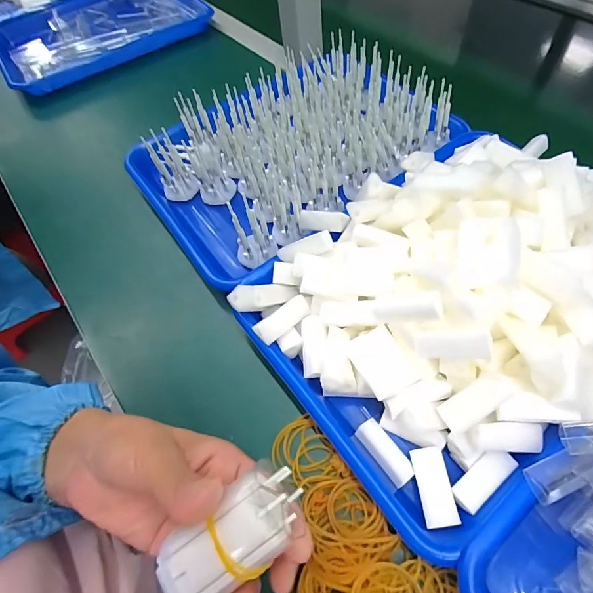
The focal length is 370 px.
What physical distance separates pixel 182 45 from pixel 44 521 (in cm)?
68.8

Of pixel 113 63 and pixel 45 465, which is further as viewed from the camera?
pixel 113 63

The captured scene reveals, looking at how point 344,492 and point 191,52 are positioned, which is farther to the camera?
point 191,52

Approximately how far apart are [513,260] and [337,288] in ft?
0.403

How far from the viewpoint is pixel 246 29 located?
63.9 cm

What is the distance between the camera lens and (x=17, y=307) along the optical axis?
1.001 metres

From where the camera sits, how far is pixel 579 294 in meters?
0.223

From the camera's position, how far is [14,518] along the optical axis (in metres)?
0.224

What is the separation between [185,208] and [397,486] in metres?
0.339

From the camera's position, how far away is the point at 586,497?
224 millimetres

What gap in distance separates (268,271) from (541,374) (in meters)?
0.213

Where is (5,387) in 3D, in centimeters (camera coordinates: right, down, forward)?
(-21.2, 6.6, 29.0)

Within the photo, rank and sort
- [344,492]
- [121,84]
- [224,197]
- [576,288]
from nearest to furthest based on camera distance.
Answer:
1. [576,288]
2. [344,492]
3. [224,197]
4. [121,84]

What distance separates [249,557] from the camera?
17.3 cm

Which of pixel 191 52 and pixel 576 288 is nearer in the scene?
pixel 576 288

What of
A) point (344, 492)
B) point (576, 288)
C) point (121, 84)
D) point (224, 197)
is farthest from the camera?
point (121, 84)

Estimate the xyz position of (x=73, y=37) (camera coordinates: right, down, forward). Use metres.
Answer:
(-0.376, -0.445, 0.637)

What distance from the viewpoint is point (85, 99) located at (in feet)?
1.923

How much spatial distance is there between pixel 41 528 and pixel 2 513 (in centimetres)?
2.4

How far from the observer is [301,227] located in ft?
1.136

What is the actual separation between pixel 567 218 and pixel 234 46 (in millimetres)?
589

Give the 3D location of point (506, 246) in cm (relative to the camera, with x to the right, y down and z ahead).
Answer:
(14.0, -3.4, 23.8)

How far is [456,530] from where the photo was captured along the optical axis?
0.753 feet
